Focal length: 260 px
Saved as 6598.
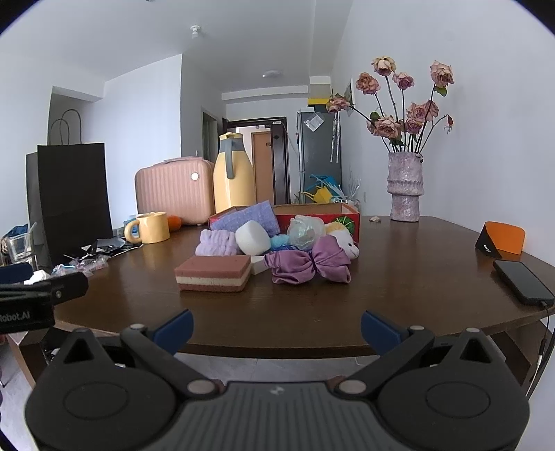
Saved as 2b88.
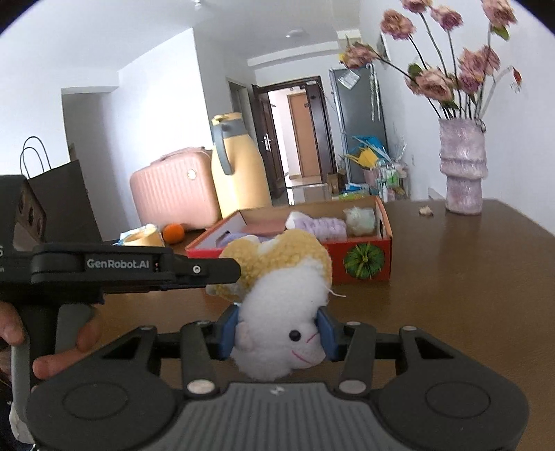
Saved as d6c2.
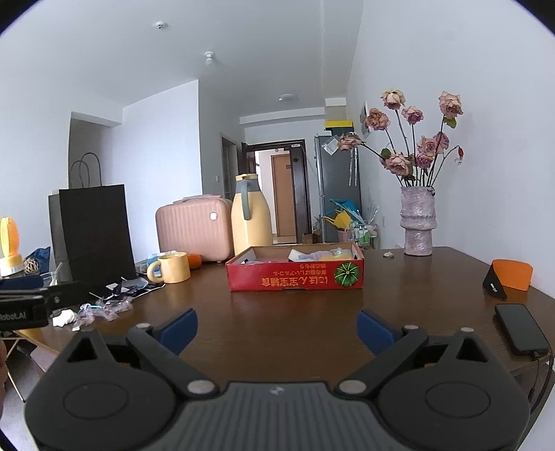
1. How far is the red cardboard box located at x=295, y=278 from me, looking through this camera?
Approximately 23.7 inches.
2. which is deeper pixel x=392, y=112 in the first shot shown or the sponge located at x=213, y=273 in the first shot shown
I'd go with pixel x=392, y=112 in the first shot shown.
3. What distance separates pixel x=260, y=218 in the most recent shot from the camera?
34.1 inches.
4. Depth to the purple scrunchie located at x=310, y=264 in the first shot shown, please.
Roughly 14.1 inches from the viewpoint.
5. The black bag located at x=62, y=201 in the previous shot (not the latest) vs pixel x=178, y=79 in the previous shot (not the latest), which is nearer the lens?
The closer one is the black bag located at x=62, y=201 in the previous shot (not the latest).
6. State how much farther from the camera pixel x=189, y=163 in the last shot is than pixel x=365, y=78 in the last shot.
That's about 41.1 inches.
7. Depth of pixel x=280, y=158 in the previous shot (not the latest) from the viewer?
187.5 inches or so.
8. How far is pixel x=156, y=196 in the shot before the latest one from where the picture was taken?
Maybe 28.9 inches.
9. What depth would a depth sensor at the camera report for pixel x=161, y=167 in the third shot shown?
Looks like 122.7 inches.
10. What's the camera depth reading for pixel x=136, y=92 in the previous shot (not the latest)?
About 104.1 inches from the camera.
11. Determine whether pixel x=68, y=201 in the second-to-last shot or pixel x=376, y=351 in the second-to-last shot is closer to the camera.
Pixel x=376, y=351 in the second-to-last shot sits closer.
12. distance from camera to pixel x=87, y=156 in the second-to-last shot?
Around 128.0 inches.
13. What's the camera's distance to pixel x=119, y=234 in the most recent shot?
Estimated at 28.5 inches.
